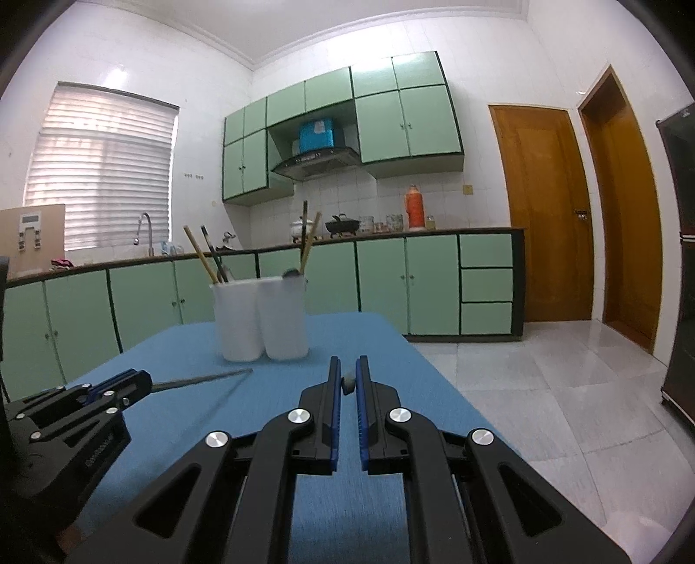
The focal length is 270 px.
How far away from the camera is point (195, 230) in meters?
2.199

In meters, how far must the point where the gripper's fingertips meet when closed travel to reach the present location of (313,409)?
0.047

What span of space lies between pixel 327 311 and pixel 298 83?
86.77 inches

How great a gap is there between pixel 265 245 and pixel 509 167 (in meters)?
2.646

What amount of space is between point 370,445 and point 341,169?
2.683 m

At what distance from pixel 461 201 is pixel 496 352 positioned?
4.327 feet

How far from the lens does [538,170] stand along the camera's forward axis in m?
1.737

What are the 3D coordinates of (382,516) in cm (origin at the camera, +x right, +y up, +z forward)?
(2.1, -13.2, 11.8)

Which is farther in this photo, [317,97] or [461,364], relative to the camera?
[317,97]

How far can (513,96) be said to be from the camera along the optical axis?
164.2 centimetres

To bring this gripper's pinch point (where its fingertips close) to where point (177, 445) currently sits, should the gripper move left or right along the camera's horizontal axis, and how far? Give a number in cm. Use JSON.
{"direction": "left", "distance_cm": 15.0}

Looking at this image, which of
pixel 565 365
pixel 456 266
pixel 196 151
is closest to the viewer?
pixel 565 365

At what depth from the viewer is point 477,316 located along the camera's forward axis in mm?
1677

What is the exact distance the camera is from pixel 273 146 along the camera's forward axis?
2.294 m

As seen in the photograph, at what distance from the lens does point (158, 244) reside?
182.4 centimetres

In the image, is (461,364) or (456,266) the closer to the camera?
(461,364)

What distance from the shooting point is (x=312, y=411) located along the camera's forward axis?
0.082 meters

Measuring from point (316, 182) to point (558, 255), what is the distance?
2.453 m

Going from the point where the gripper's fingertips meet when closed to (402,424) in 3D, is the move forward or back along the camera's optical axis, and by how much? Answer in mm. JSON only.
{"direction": "back", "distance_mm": 56}

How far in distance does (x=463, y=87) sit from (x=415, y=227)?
5.461 ft

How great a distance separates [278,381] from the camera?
0.313 meters

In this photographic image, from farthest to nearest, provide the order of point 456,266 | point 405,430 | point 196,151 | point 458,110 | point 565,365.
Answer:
point 196,151 → point 458,110 → point 456,266 → point 565,365 → point 405,430

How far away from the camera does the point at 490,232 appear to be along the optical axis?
5.076ft

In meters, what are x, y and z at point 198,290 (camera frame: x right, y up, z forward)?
(-1.047, 0.034, 1.671)

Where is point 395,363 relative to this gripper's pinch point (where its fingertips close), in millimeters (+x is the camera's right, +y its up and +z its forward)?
(63, -54, 215)

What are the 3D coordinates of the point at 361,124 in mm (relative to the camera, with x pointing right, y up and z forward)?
(114, 1373, 1828)
